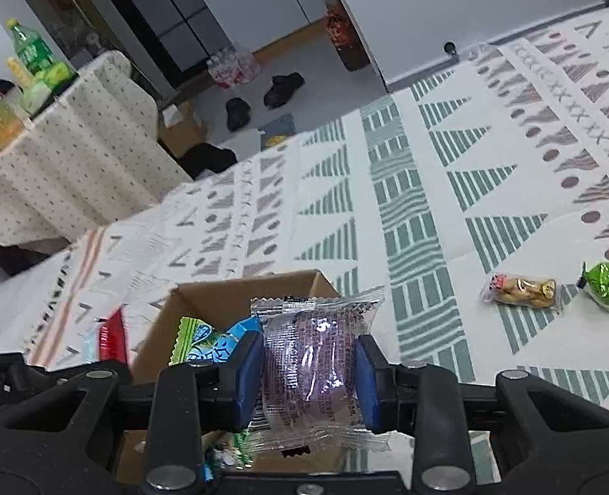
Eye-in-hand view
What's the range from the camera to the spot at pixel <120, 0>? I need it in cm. Around 286.6 cm.
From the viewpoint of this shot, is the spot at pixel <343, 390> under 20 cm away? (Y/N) Y
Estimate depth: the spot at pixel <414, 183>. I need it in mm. The spot at pixel <414, 183> sits about 495 mm away.
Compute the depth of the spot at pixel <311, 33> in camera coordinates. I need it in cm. Looks like 255.9 cm.
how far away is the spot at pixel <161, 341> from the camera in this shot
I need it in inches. Somewhere near 14.6 in.
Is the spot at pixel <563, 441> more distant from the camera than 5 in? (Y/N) N
